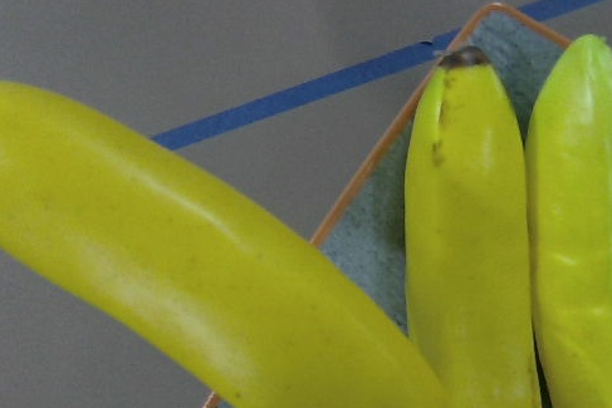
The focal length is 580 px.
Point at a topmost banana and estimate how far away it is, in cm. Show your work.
Position in the image: (468, 269)
Edge pixels: (408, 312), (529, 294)
Apparent size = sqrt((529 - 408)^2 + (312 - 294)^2) = 122 px
Real size: about 3.8 cm
Depth = focal length * real size / apparent size = 580 * 3.8 / 122 = 18.1 cm
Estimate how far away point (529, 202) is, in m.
0.19
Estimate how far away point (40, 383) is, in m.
0.27
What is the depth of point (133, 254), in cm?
10.6
